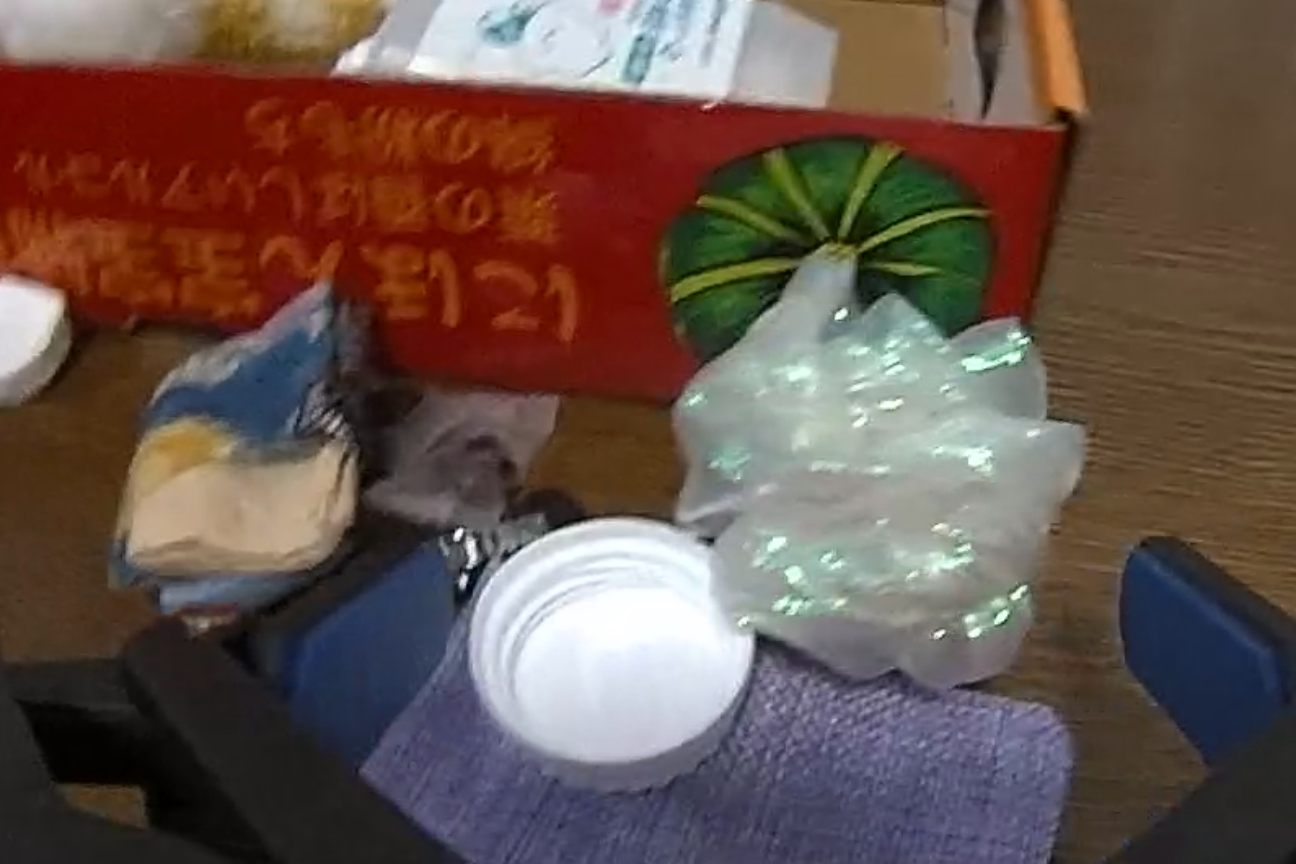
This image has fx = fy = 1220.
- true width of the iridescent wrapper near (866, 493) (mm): 56
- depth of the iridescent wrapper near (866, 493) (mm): 161
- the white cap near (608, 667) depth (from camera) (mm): 163
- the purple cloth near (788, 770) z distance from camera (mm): 165
